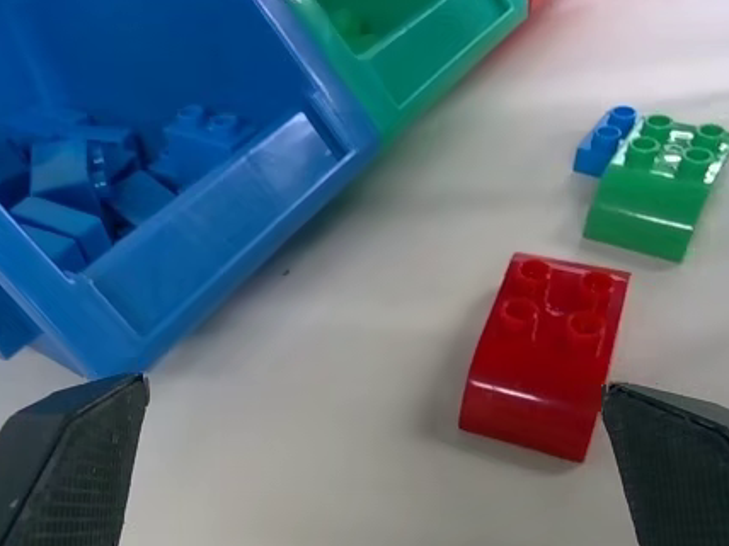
width of the red brick at (545,351) in scene (mm) = 31
